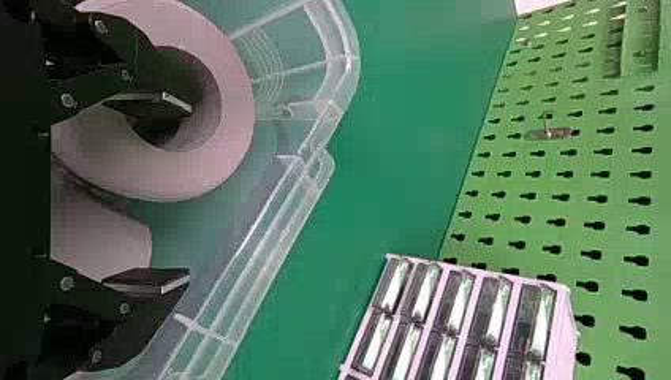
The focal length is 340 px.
does the bin wall at column 265, row 265 sit further than 200 millimeters away from the lens
no
What's the z-distance of the point at column 453, row 151 from the camera in mm? Roughly is fine.
659
What depth does the camera see the point at column 515, row 193 at in mm? Roughly is fine.
618
what is distance of the point at column 255, row 22 to the camera
I need it in mm. Roughly is fine.
222
Please verify whether the lens is less than 300 millimeters from the point at column 265, row 168.
yes
Depth estimate for the point at column 178, row 189, please. I need it in mm. Roughly is fine.
179
Tell me the distance between the point at column 178, row 189 and the bin wall at column 265, row 265. I need it in mm. Roughly is fine.
62
